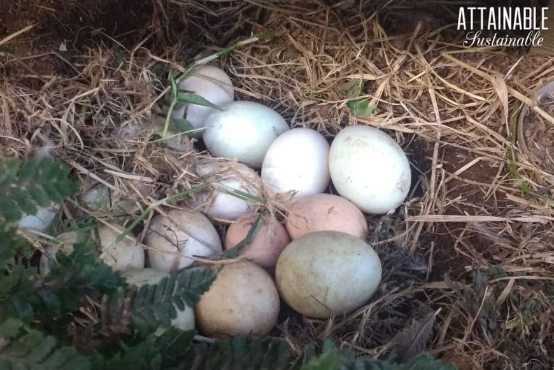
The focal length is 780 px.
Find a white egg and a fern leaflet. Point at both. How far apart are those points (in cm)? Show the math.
White egg: at (327, 273), depth ≈ 47.6 cm
Fern leaflet: at (170, 296), depth ≈ 39.9 cm
Gap across the image ≈ 8.5 cm
Depth gap = 47.6 - 39.9 = 7.7 cm
Straight-line distance = √(gap across the image² + depth gap²) = √(8.5² + 7.7²) = 11.5 cm
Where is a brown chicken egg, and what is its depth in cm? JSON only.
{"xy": [325, 216], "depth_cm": 51.9}
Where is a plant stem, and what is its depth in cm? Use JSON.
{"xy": [149, 209], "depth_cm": 52.0}
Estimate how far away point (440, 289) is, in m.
0.51
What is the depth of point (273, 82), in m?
0.62
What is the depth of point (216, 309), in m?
0.47
